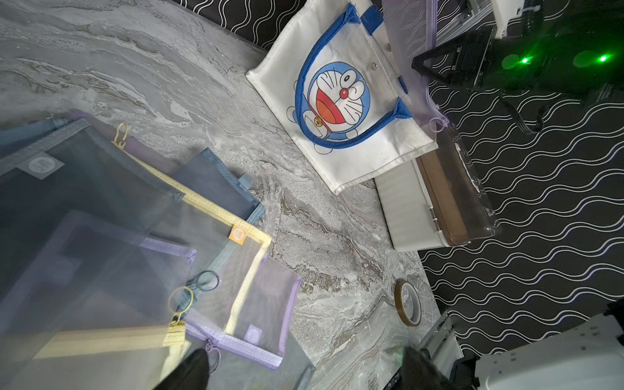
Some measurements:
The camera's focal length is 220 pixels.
| range the spot at pixel x=382, y=304 to the spot at pixel x=66, y=82 (m) | 0.601 |
| the spot at pixel x=335, y=228 distance from lens (m) | 0.443 |
| the spot at pixel x=240, y=64 depth value (m) | 0.387 |
| closer to camera (the spot at pixel x=358, y=219 vs the spot at pixel x=183, y=64) | spot at pixel x=183, y=64 |
| Euclidean the spot at pixel x=556, y=148–the spot at pixel x=240, y=64 (m) | 0.724 |
| the spot at pixel x=556, y=148 distance from viewpoint (m) | 0.511 |
